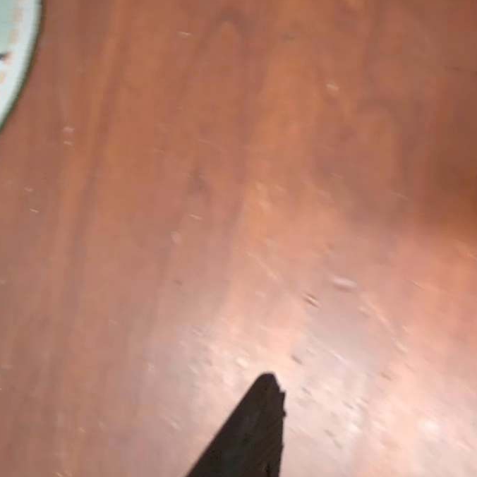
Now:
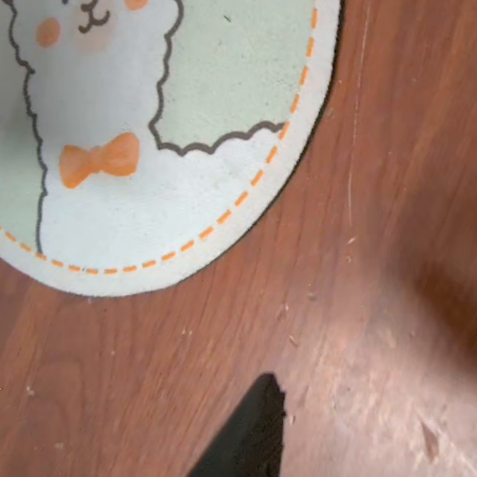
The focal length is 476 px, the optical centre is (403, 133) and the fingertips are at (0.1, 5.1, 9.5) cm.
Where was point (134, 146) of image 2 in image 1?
out of view
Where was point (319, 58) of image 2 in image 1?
[28, 0]
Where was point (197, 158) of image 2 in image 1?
out of view
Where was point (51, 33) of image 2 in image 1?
out of view
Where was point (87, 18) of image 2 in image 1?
out of view
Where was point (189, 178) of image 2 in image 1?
out of view
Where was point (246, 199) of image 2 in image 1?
out of view
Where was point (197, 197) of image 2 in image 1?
out of view
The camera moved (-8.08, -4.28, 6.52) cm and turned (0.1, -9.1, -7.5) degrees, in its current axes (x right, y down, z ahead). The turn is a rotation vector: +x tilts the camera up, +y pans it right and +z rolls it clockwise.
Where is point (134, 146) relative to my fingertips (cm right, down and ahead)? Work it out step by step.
In image 1: out of view, so can't triangulate
Estimated depth ≈ 15.1 cm
Right of the camera = (x - centre x) · depth / focal length = (134 - 403) · 15.1 / 476 = -8.5 cm
Down from the camera = (y - centre y) · depth / focal length = (146 - 133) · 15.1 / 476 = 0.4 cm
Offset = (right, down, depth) - fingertips = (-8.5, 0.4, 15.1) - (0.1, 5.1, 9.5) = (-8.6, -4.7, 5.6) cm
Would closing now pinch that exact spot? no
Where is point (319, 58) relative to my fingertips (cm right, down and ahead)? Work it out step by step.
In image 1: (28, 0)
Lens distortion: small
With the camera's turn undone = (28, 0) rotated by (-0.1, 9.1, 7.5) degrees = (155, -25)
Disparity in x = 155 - 319 = -164 px
Pixels from centre = 155 - 403 = -248 px
Depth = (focal length · move right - pixels from centre · move ahead) / disparity = (476 · (-8.08) - (-248) · 6.52) / (-164) = (-3846.08 - (-1616.96)) / (-164) = -2229.12 / (-164) = 13.6 cm
Right of the camera = (x - centre x) · depth / focal length = (319 - 403) · 13.6 / 476 = -2.4 cm
Down from the camera = (y - centre y) · depth / focal length = (58 - 133) · 13.6 / 476 = -2.1 cm
Offset = (right, down, depth) - fingertips = (-2.4, -2.1, 13.6) - (0.1, 5.1, 9.5) = (-2.5, -7.2, 4.1) cm
Would closing now pinch that exact spot? no
